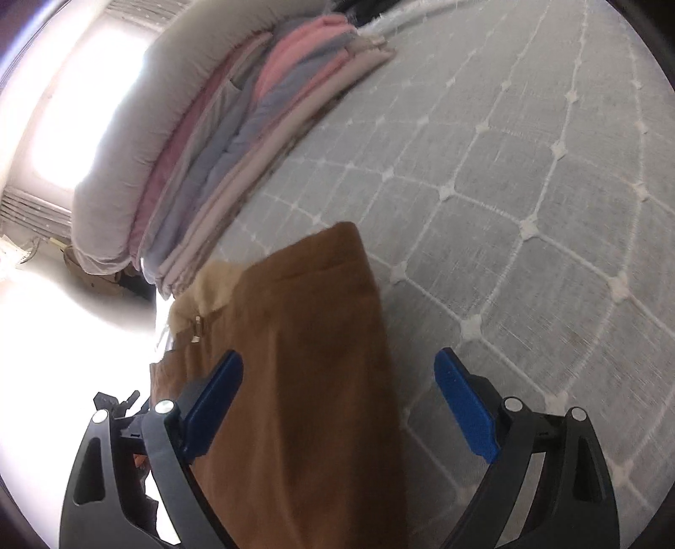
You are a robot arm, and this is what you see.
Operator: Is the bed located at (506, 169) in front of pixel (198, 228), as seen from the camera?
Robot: yes
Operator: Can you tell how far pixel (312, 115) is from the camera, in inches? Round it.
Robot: The depth is 17 inches.
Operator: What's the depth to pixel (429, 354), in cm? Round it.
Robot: Maybe 15 centimeters.
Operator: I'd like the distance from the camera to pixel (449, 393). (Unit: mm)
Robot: I'd say 96 millimeters.
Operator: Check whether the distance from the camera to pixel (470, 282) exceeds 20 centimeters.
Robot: no
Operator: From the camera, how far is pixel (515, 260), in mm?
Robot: The camera is 124 millimeters from pixel (515, 260).
